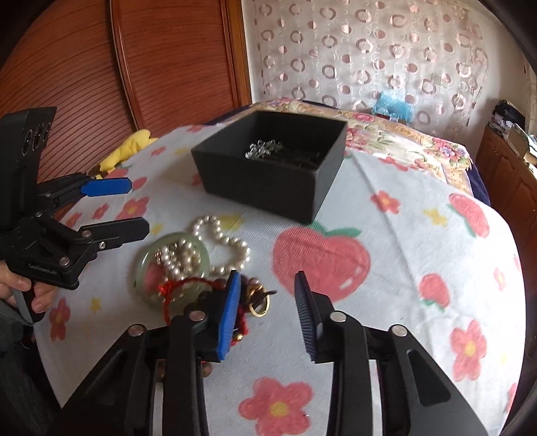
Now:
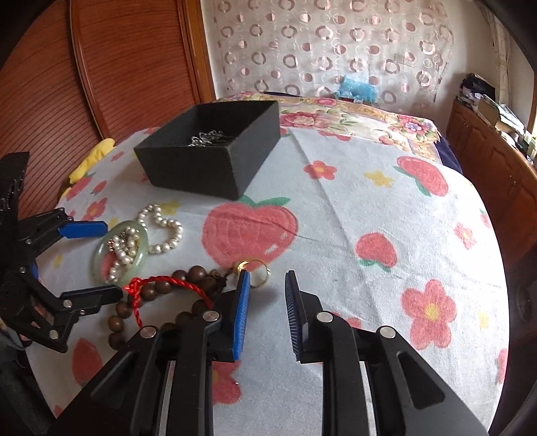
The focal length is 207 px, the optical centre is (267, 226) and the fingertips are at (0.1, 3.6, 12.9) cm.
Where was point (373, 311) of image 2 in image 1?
[429, 347]
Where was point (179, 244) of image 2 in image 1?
[246, 268]
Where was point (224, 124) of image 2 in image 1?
[284, 136]
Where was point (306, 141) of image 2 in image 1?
[368, 166]
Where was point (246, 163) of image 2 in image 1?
[322, 188]
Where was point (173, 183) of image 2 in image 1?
[236, 195]
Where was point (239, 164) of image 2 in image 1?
[319, 190]
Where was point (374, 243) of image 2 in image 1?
[433, 283]
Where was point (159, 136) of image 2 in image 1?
[218, 141]
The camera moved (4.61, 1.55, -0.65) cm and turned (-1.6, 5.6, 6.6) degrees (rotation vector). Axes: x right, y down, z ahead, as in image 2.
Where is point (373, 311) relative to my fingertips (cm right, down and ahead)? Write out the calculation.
Same point in image 1: (429, 347)
Lens distortion: too large to triangulate
Estimated depth ≈ 11.5 cm
Right of the camera ≈ 7.0 cm
Down from the camera ≈ 5.6 cm
From the fingertips = (right, down, depth) − fingertips = (7.0, 5.6, 11.5) − (0.1, 3.6, 12.9) = (6.9, 2.0, -1.4) cm
Would closing now pinch that exact spot? no
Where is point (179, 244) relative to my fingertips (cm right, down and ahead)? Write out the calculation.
Same point in image 1: (246, 268)
Lens distortion: too large to triangulate
Estimated depth ≈ 16.4 cm
Right of the camera ≈ -7.4 cm
Down from the camera ≈ 1.5 cm
From the fingertips = (right, down, depth) − fingertips = (-7.4, 1.5, 16.4) − (0.1, 3.6, 12.9) = (-7.5, -2.1, 3.5) cm
Would closing now pinch that exact spot? no
